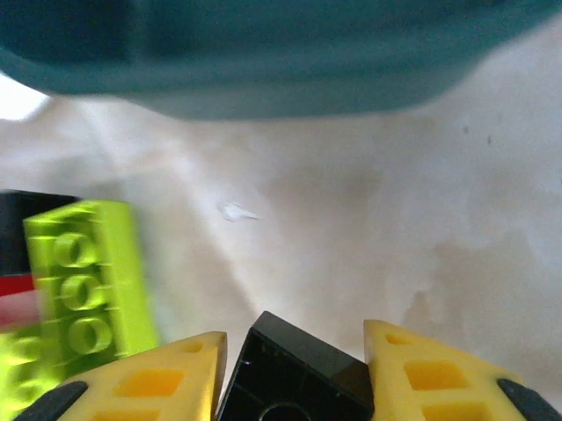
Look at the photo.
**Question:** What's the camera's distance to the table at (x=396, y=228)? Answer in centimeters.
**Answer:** 12.1 cm

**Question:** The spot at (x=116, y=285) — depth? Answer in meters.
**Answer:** 0.122 m

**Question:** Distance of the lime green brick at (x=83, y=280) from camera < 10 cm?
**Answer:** no

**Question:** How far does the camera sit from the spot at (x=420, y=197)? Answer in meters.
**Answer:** 0.119 m

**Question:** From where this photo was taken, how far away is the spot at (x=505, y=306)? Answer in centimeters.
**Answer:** 11.1 cm

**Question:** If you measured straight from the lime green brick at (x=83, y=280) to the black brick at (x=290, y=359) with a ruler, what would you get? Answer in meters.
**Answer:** 0.092 m

